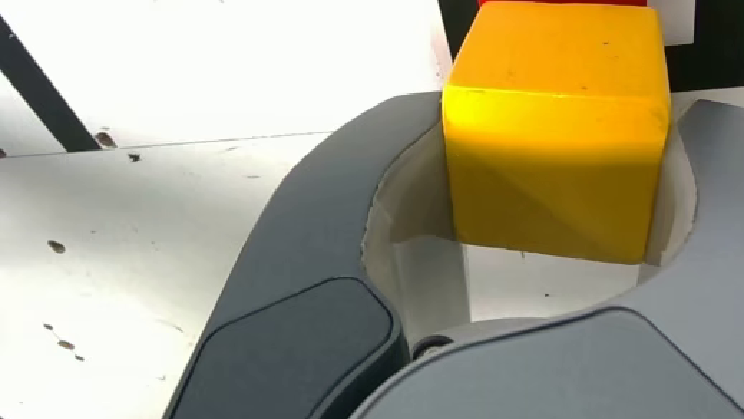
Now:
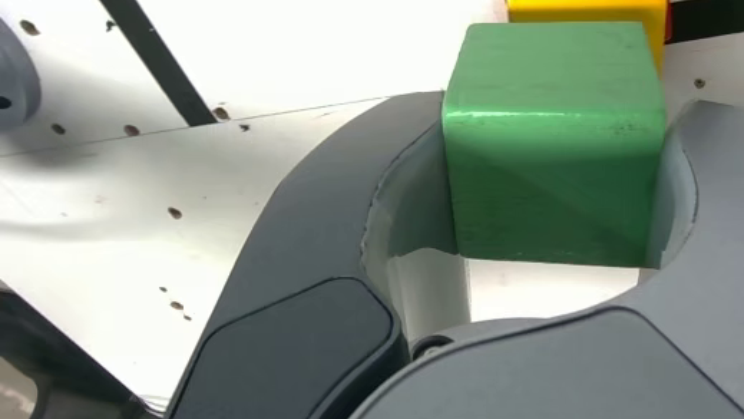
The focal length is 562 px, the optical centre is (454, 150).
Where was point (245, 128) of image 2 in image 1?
[136, 158]
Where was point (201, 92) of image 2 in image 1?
[78, 114]
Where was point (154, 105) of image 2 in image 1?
[21, 125]
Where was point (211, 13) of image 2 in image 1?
[86, 22]
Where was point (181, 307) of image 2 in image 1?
[71, 347]
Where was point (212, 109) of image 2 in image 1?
[94, 134]
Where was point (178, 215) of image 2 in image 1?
[61, 249]
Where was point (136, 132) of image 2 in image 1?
[4, 154]
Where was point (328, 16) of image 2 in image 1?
[231, 35]
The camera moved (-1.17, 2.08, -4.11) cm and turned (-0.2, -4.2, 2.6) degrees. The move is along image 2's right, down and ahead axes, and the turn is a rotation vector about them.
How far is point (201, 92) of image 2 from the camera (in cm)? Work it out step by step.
In image 1: (78, 114)
Lens distortion: small
With the camera's turn undone = (78, 114) rotated by (0.2, 4.2, -2.6) degrees = (134, 129)
Shift in x = 134 - 201 = -67 px
Pixels from centre = 134 - 454 = -320 px
Depth = (focal length × move right - pixels from centre × move ahead) / shift = (562 × (-1.17) - (-320) × (-4.11)) / (-67) = (-657.54 - 1315.2) / (-67) = -1972.74 / (-67) = 29.4 cm
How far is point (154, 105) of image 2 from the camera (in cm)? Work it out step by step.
In image 1: (21, 125)
Lens distortion: small
With the camera's turn undone = (21, 125) rotated by (0.2, 4.2, -2.6) degrees = (83, 142)
Shift in x = 83 - 154 = -71 px
Pixels from centre = 83 - 454 = -371 px
Depth = (focal length × move right - pixels from centre × move ahead) / shift = (562 × (-1.17) - (-371) × (-4.11)) / (-71) = (-657.54 - 1524.81) / (-71) = -2182.35 / (-71) = 30.7 cm
